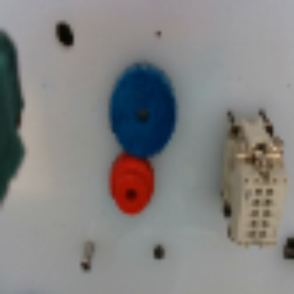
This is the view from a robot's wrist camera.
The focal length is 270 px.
(1) In the real world, how long is the blue gear at pixel (x=141, y=106)?
A: 46 mm
B: 95 mm
Solution: B
(2) narrower than 100 mm, the blue gear at pixel (x=141, y=106)?
A: Yes
B: No
Solution: A
